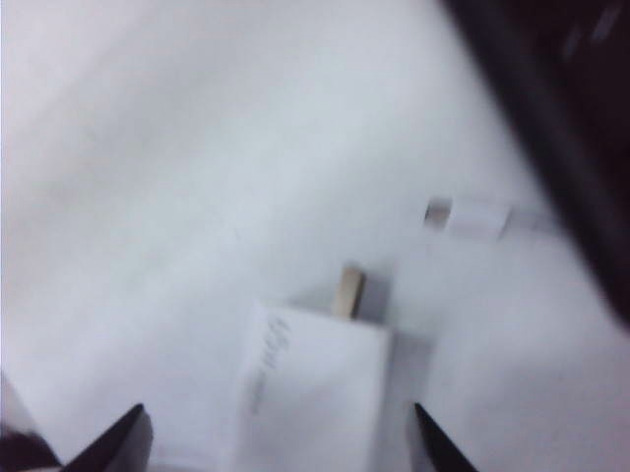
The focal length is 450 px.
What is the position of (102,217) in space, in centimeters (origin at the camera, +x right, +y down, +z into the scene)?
(-8.5, -0.7, 17.5)

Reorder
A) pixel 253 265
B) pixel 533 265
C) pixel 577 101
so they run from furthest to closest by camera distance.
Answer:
pixel 253 265 > pixel 533 265 > pixel 577 101

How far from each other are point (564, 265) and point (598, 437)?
1.96 inches

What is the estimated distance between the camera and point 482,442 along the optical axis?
13.6 centimetres

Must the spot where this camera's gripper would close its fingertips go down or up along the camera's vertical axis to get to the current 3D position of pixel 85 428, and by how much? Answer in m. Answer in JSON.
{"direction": "down", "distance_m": 0.035}

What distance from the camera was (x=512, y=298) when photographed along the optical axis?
0.449 feet

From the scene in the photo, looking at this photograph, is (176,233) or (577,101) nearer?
(577,101)

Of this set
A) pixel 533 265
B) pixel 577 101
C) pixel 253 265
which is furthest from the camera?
pixel 253 265

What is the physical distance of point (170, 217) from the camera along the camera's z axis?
168 mm

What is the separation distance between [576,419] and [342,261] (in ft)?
0.273

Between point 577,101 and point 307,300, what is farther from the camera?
point 307,300

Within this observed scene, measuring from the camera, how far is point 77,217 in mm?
178

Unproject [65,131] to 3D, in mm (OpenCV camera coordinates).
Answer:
(-104, -42, 183)

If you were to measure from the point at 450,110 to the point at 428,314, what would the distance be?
0.066 meters

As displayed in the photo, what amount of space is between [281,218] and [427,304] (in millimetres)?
57

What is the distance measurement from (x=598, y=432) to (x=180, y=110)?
0.570 ft

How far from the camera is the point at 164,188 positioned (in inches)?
6.67

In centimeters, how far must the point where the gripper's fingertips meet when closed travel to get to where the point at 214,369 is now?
7.0

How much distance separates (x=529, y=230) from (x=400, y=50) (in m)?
0.072

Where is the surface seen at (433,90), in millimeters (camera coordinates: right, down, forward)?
(37, -47, 147)

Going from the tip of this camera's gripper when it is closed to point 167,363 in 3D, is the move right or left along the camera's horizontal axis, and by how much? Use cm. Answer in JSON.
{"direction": "left", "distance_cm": 4.6}

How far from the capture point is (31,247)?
0.182 meters

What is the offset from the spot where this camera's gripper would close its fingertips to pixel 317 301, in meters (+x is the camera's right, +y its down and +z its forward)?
(0.008, -0.014, 0.056)

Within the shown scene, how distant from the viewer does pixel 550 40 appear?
11.2 cm

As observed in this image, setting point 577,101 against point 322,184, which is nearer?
point 577,101

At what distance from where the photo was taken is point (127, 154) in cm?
17.5

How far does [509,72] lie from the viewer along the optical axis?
0.388 ft
